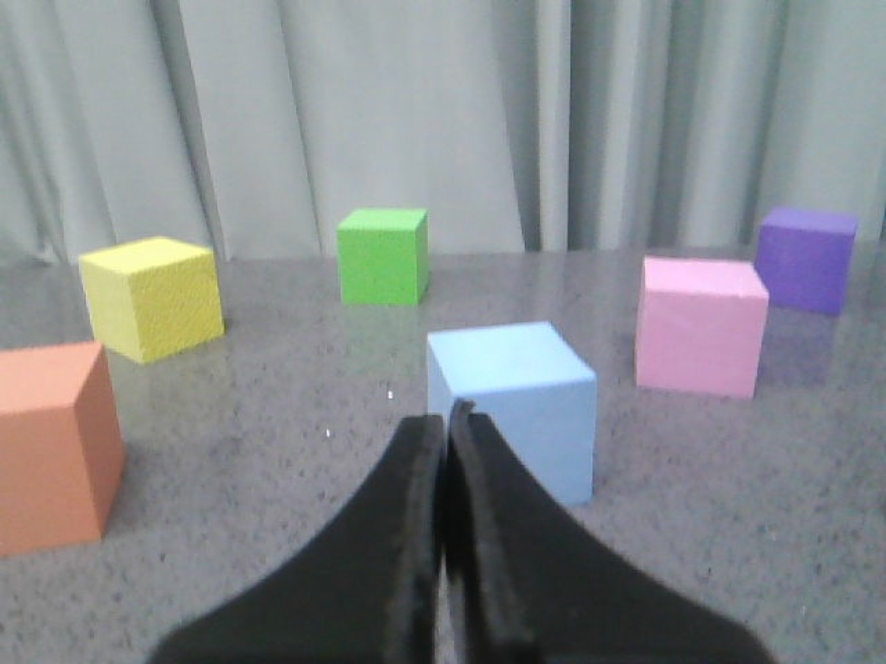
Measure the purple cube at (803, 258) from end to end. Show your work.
Actual span ≈ 7.6 cm
Edges: (796, 307), (811, 210)
Span in pixels = √((811 − 796)² + (307 − 210)²) = 98 px
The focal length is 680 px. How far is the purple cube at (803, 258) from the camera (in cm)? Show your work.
Depth = focal length × actual span ÷ span in pixels = 680 × 7.6 ÷ 98 = 52.7 cm
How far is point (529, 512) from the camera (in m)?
0.083
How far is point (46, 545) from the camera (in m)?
0.275
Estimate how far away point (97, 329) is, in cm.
46.0
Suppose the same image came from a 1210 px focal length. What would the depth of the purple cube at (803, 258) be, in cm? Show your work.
Depth = focal length × actual span ÷ span in pixels = 1210 × 7.6 ÷ 98 = 93.8 cm
